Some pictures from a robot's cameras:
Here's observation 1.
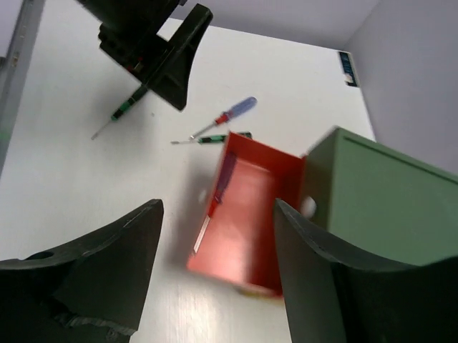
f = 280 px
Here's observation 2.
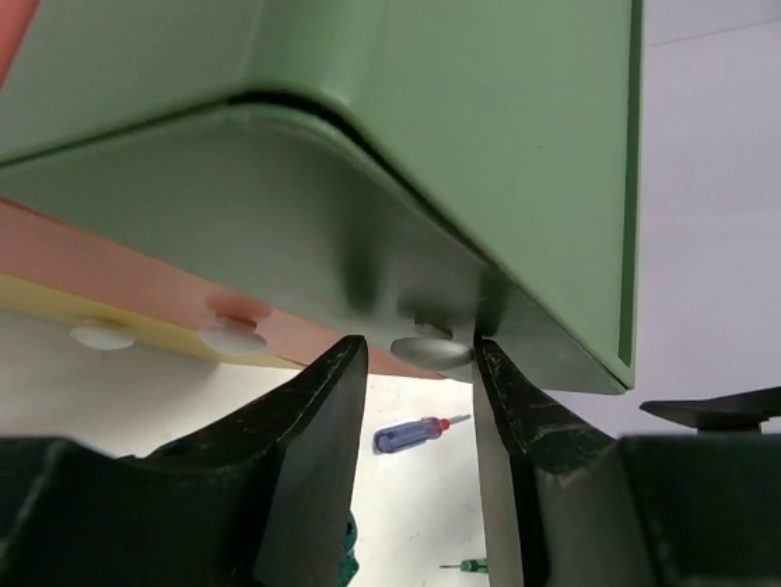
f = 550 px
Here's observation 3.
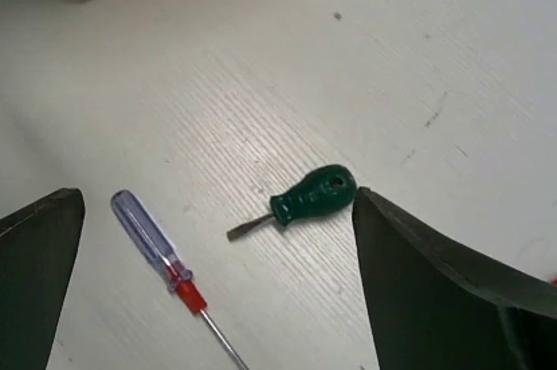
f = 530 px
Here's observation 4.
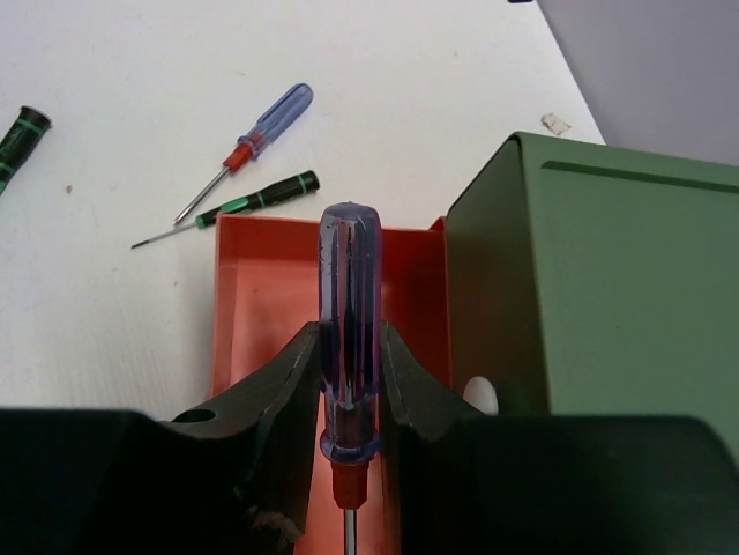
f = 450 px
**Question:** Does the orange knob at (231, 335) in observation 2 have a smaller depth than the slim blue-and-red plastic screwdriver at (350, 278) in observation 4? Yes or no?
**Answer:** No.

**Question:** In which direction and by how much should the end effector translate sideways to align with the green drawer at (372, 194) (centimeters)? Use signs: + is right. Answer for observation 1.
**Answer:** +15.6

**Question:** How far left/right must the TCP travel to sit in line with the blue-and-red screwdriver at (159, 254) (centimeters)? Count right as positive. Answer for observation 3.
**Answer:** -5.1

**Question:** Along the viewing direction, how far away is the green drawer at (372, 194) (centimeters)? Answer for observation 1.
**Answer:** 29.2

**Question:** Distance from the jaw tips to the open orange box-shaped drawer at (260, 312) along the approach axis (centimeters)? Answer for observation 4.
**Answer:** 7.5

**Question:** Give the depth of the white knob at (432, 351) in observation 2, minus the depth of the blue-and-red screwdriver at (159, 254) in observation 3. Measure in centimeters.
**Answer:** -23.4

